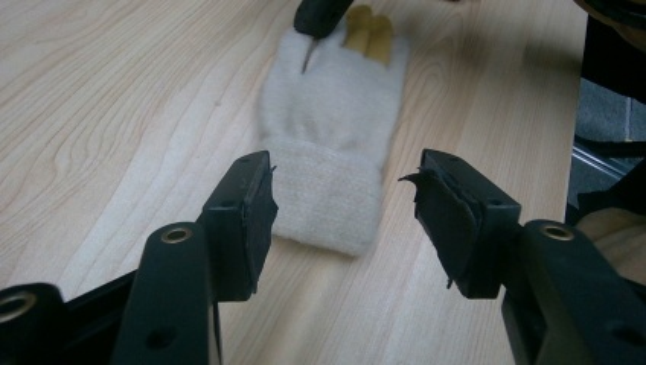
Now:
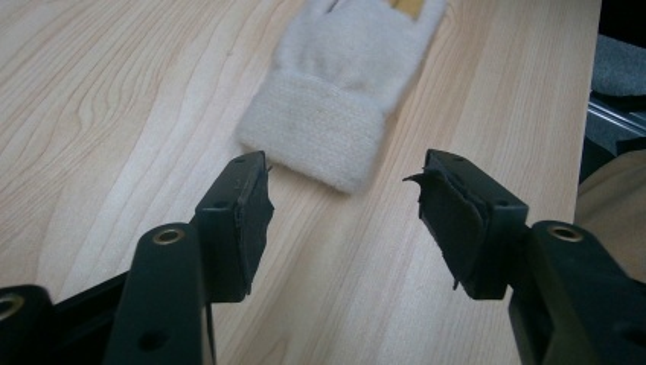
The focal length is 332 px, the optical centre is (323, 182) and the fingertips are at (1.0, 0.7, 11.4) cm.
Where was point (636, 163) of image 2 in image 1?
[613, 216]
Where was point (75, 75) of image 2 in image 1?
[56, 119]
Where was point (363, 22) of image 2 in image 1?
[343, 78]
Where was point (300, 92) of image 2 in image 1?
[296, 159]
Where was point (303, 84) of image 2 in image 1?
[297, 151]
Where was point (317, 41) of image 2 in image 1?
[303, 104]
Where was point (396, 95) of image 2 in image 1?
[385, 145]
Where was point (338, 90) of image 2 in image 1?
[333, 152]
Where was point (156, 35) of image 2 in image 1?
[144, 81]
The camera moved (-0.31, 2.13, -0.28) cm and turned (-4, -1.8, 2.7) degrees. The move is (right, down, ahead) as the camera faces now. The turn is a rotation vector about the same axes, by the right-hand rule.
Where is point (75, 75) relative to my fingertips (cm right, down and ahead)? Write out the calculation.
In image 1: (56, 119)
Lens distortion: small
With the camera's turn undone = (56, 119) rotated by (4, 1.8, -2.7) degrees = (66, 109)
Shift in y = 109 - 75 = 34 px
Pixels from centre = 109 - 182 = -73 px
Depth = (focal length * move down - pixels from centre * move ahead) / shift = (332 * 2.13 - (-73) * (-0.28)) / 34 = (707.16 - 20.44) / 34 = 686.72 / 34 = 20.2 cm
Right of the camera ~ -15.3 cm
Down from the camera ~ -6.6 cm
From the fingertips = (right, down, depth) - fingertips = (-15.3, -6.6, 20.2) - (1.0, 0.7, 11.4) = (-16.3, -7.3, 8.8) cm
Between the fingers? no
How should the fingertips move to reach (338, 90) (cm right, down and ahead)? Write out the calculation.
In image 1: (333, 152)
Lens distortion: small
With the camera's turn undone = (333, 152) rotated by (4, 1.8, -2.7) degrees = (342, 128)
Shift in y = 128 - 90 = 38 px
Pixels from centre = 128 - 182 = -54 px
Depth = (focal length * move down - pixels from centre * move ahead) / shift = (332 * 2.13 - (-54) * (-0.28)) / 38 = (707.16 - 15.12) / 38 = 692.04 / 38 = 18.2 cm
Right of the camera = (x - centre x) * depth / focal length = (338 - 323) * 18.2 / 332 = 0.8 cm
Down from the camera = (y - centre y) * depth / focal length = (90 - 182) * 18.2 / 332 = -5.0 cm
From the fingertips = (right, down, depth) - fingertips = (0.8, -5.0, 18.2) - (1.0, 0.7, 11.4) = (-0.2, -5.7, 6.8) cm
Between the fingers? no
